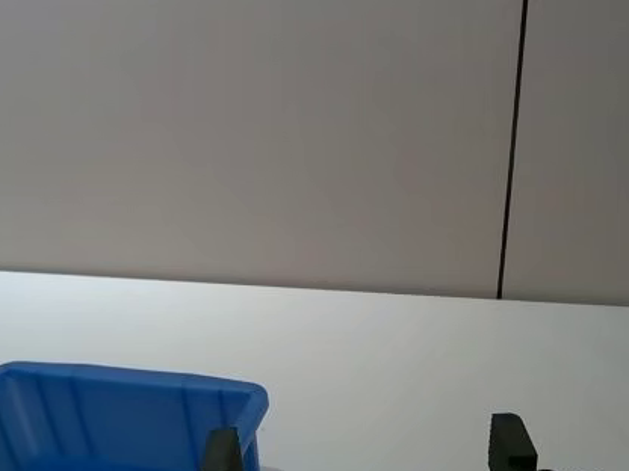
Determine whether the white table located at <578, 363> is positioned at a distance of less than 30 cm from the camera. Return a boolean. false
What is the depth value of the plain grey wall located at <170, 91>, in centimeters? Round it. 57
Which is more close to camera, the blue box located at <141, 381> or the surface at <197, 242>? blue box located at <141, 381>
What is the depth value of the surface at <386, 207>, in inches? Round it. 22
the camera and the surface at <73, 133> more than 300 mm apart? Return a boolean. true
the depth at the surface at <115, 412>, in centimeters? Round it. 36
